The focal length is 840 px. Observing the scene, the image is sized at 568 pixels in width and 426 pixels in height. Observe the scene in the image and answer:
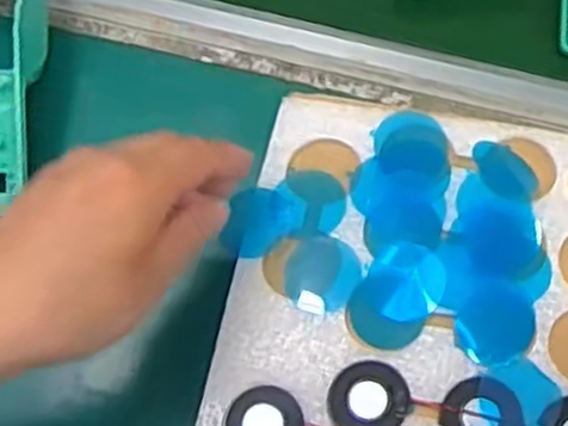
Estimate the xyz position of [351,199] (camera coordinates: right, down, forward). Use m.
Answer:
(0.032, -0.006, 0.389)

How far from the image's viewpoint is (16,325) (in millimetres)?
287

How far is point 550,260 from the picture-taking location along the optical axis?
365mm

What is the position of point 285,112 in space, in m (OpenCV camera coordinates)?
(0.002, -0.048, 0.416)

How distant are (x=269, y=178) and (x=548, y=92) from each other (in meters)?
0.19

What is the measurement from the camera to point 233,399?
36.1 centimetres

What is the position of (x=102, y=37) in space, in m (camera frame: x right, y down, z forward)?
(-0.100, -0.097, 0.500)

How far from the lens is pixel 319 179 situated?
398mm

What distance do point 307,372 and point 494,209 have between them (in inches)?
4.40

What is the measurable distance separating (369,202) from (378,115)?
0.158 ft

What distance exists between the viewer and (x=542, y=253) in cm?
36.7

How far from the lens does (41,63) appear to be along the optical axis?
49.3cm

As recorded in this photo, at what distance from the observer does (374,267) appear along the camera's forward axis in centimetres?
37.4

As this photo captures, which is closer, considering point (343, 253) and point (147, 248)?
point (147, 248)

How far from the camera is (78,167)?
0.31m

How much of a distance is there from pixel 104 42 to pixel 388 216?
0.21 metres

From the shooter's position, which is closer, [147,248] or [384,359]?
[147,248]

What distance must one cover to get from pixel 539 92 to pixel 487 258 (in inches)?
6.17

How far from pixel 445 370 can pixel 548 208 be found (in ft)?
0.29

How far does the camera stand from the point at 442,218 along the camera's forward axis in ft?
1.24
